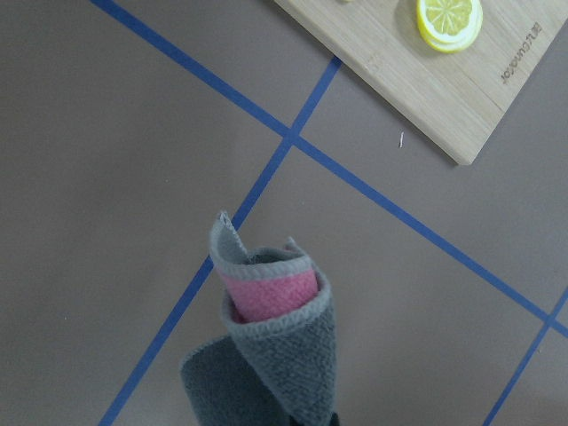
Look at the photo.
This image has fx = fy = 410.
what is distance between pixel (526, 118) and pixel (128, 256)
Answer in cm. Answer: I get 41.9 cm.
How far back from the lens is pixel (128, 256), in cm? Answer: It's 34.3 cm away.
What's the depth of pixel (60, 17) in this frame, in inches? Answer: Depth: 12.0 in.
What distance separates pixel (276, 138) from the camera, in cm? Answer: It's 36.3 cm away.
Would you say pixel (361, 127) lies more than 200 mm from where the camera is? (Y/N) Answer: Y
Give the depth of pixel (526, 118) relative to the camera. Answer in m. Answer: 0.435 m.
